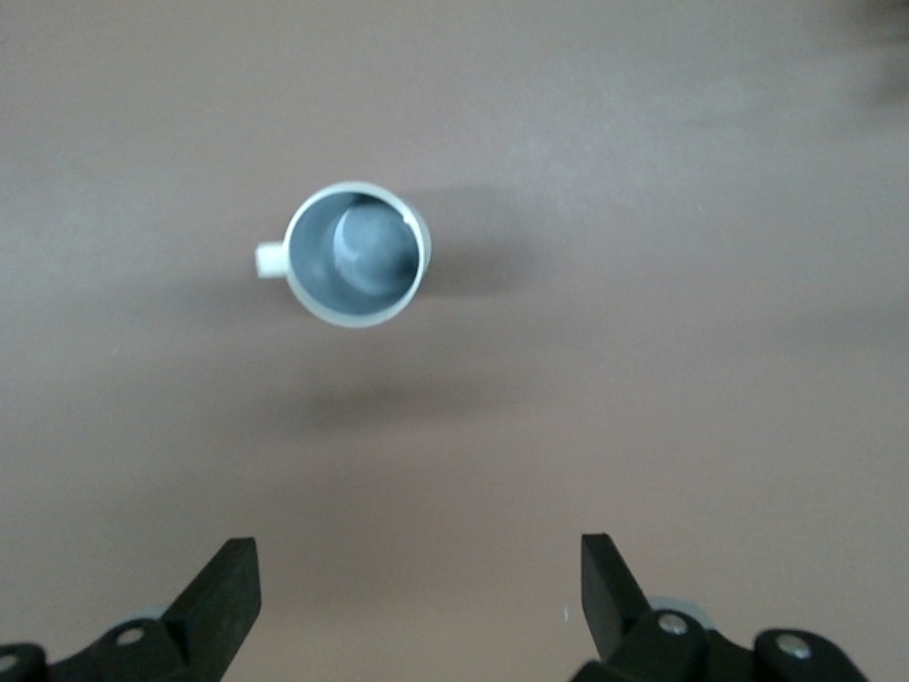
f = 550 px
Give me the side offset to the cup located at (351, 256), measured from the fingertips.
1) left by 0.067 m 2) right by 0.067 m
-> 1)
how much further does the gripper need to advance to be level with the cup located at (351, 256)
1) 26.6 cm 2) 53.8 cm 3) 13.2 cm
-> 1)
